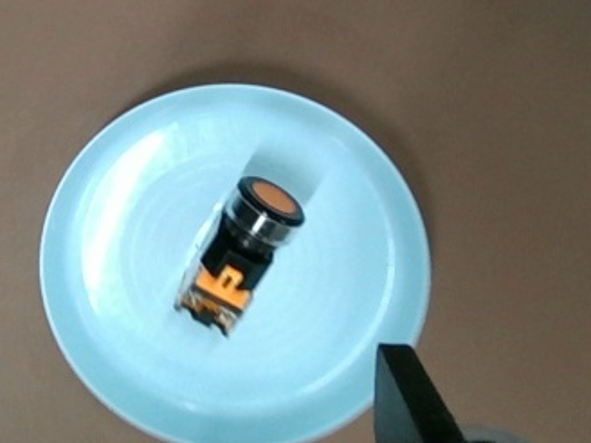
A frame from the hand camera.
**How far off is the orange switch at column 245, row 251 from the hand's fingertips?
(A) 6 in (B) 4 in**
(A) 6 in

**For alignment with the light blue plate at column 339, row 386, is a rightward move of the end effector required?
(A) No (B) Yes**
(B) Yes

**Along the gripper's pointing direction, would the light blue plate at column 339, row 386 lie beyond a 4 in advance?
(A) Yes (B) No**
(A) Yes

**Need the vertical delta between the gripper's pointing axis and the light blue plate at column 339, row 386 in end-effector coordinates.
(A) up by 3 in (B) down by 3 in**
(B) down by 3 in

